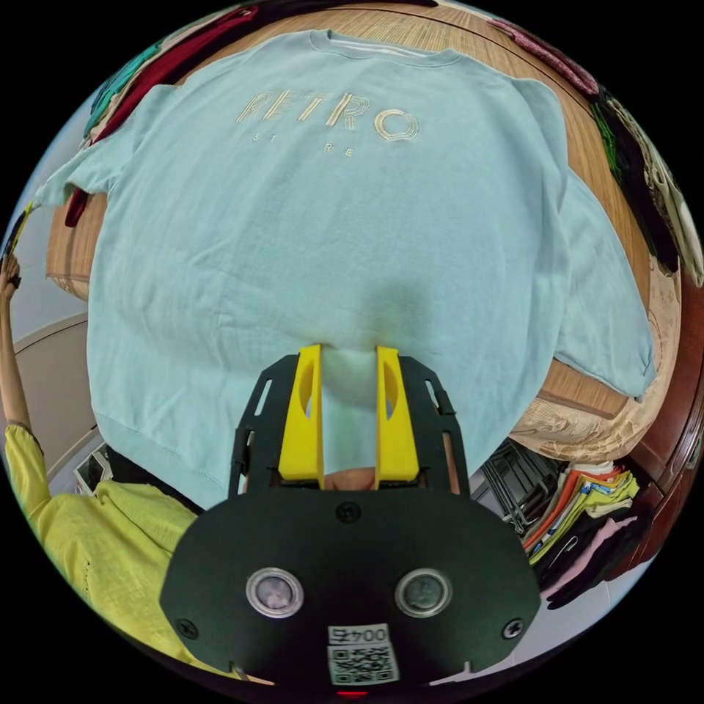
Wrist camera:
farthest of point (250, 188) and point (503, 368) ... Point (503, 368)
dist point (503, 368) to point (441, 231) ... 15.9 cm
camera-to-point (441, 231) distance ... 16.2 cm
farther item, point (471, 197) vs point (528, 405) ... Point (528, 405)
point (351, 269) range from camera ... 17.8 cm
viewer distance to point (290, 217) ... 16.3 cm
